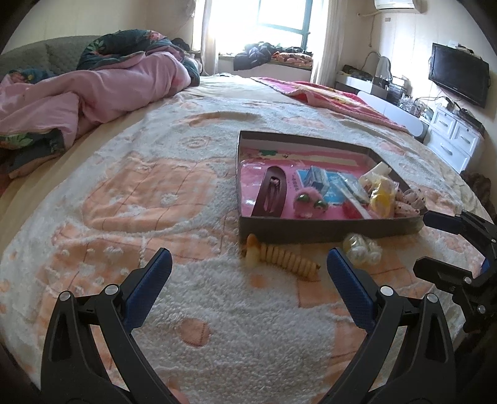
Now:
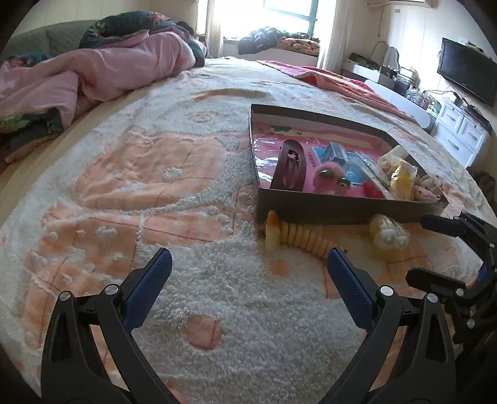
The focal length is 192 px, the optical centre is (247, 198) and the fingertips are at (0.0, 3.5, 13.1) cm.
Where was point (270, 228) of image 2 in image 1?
[250, 249]
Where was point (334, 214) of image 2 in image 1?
[309, 235]
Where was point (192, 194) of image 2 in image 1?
[186, 218]
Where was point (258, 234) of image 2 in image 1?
[242, 253]
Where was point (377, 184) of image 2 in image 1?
[355, 204]
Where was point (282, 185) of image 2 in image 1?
[263, 210]
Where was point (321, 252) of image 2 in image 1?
[296, 267]
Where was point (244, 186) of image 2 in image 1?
[231, 211]
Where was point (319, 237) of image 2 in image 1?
[293, 255]
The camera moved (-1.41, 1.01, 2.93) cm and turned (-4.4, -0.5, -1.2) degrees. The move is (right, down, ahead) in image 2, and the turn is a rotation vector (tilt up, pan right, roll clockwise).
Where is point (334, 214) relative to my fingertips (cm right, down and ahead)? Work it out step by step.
Match in image 1: (309, 235)
Lens distortion: too large to triangulate
Depth by eye ≈ 16.0 cm
Right of the camera ≈ 7.8 cm
Down from the camera ≈ 1.5 cm
From the fingertips = (right, down, depth) − fingertips = (7.8, 1.5, 16.0) − (0.0, 3.5, 13.1) = (7.8, -2.0, 2.9) cm
Would the fingertips close on that exact spot? no
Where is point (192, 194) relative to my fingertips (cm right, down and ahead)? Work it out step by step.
Match in image 1: (186, 218)
Lens distortion: small
Corrected for the turn = (186, 218) rotated by (4.4, 0.5, 1.2) degrees = (188, 202)
Parallax in y = 202 − 194 = 8 px, too small to triangulate
Depth by eye ≈ 18.5 cm
Right of the camera ≈ -5.5 cm
Down from the camera ≈ -0.4 cm
From the fingertips = (right, down, depth) − fingertips = (-5.5, -0.4, 18.5) − (0.0, 3.5, 13.1) = (-5.5, -3.9, 5.4) cm
Would the fingertips close on that exact spot? no
